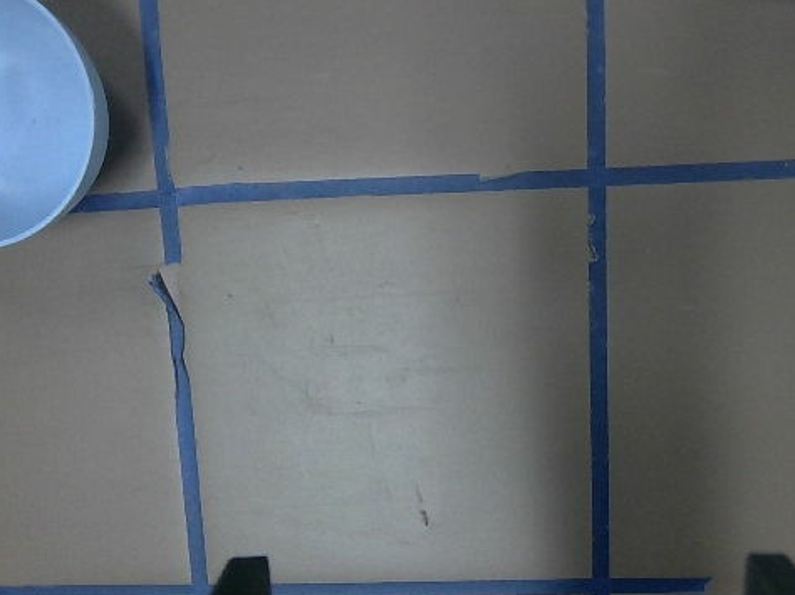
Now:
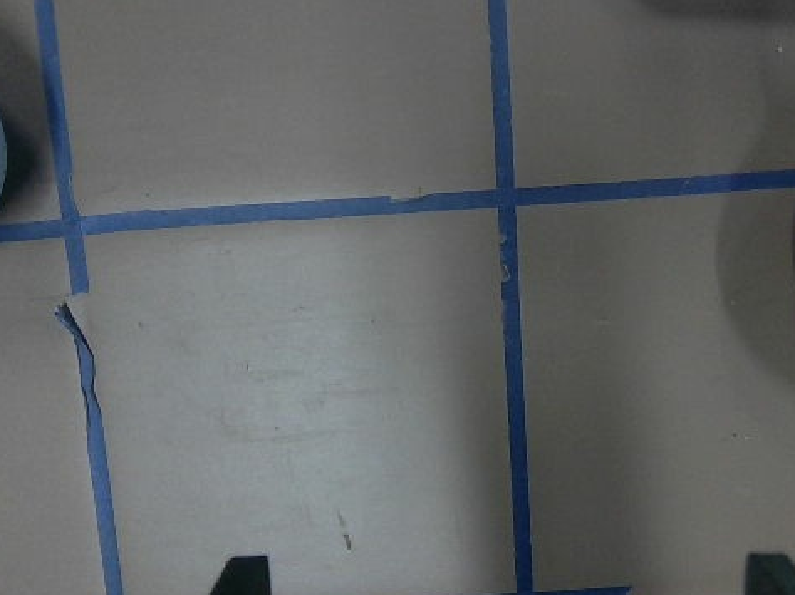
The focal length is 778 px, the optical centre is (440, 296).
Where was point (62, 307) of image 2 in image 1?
[156, 276]
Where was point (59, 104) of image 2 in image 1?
[158, 77]
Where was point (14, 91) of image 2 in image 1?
[115, 64]
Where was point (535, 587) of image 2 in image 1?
[612, 573]
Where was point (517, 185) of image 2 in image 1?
[608, 164]
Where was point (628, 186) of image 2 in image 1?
[724, 168]
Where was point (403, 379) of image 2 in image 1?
[486, 358]
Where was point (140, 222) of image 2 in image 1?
[232, 194]
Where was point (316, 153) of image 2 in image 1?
[406, 129]
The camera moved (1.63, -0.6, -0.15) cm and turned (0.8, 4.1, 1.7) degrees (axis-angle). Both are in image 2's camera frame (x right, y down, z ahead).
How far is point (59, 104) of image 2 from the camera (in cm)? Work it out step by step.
In image 1: (158, 77)
Lens distortion: small
Corrected for the turn = (158, 77) rotated by (-0.8, -4.1, -1.7) degrees = (88, 92)
Parallax in x = 88 - 59 = 29 px
Pixels from centre = 88 - 440 = -352 px
Depth = (focal length · move right - pixels from centre · move ahead) / parallax = (778 · 1.63 - (-352) · (-0.15)) / 29 = (1268.14 - 52.8) / 29 = 1215.34 / 29 = 41.9 cm
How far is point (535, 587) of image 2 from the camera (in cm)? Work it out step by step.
In image 1: (612, 573)
Lens distortion: small
Corrected for the turn = (612, 573) rotated by (-0.8, -4.1, -1.7) degrees = (563, 577)
Parallax in x = 563 - 535 = 28 px
Pixels from centre = 563 - 440 = 123 px
Depth = (focal length · move right - pixels from centre · move ahead) / parallax = (778 · 1.63 - 123 · (-0.15)) / 28 = (1268.14 - (-18.45)) / 28 = 1286.59 / 28 = 45.9 cm
